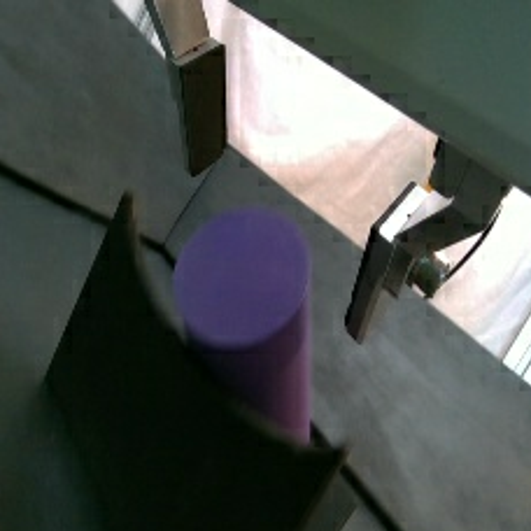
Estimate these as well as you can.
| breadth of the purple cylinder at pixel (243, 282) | 4.3 cm. |
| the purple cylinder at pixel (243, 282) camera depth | 12.6 cm. |
